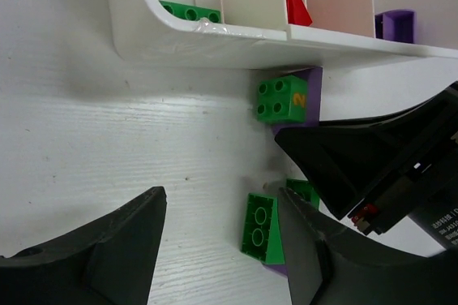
If someone who confuses left with right were asked to point at the object on the right here, which would they point at, the stored green brick at (189, 13) or the loose green brick at (260, 228)? Return JSON.
Answer: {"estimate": "the stored green brick"}
If the picture were rotated 90 degrees clockwise, would the loose green brick at (260, 228) appear below or above the stored green brick at (189, 13)? Return JSON.
Answer: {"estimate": "below"}
